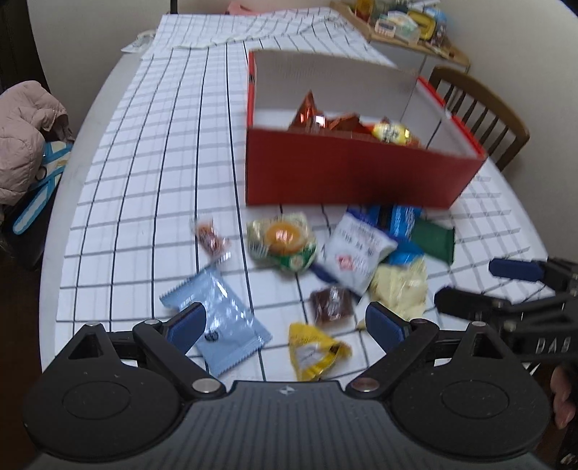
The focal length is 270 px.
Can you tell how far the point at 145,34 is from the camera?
0.625 metres
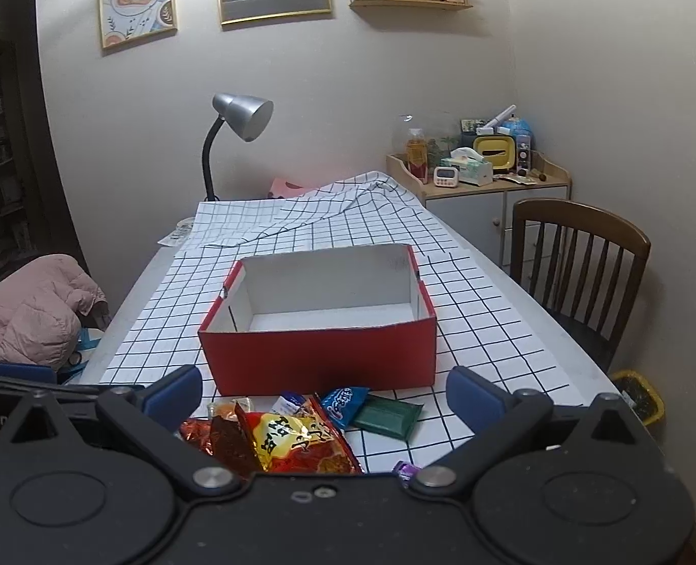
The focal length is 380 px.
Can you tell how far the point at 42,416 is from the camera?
0.063 metres
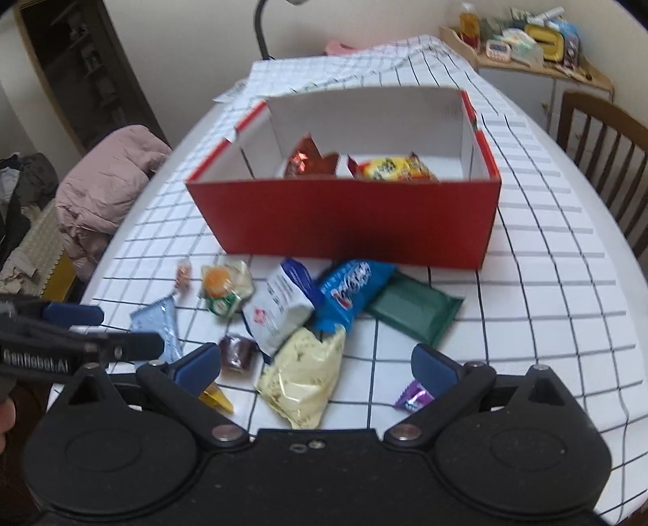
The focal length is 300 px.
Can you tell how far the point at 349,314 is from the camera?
0.231 metres
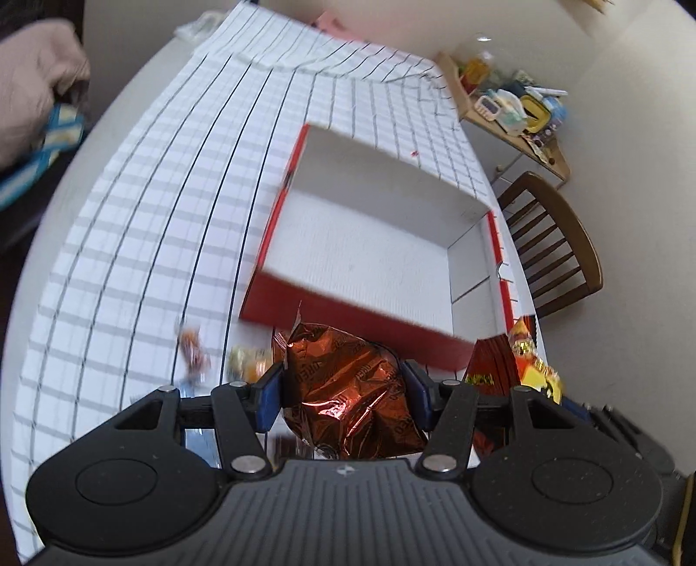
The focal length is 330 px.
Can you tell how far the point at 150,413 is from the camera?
0.080 metres
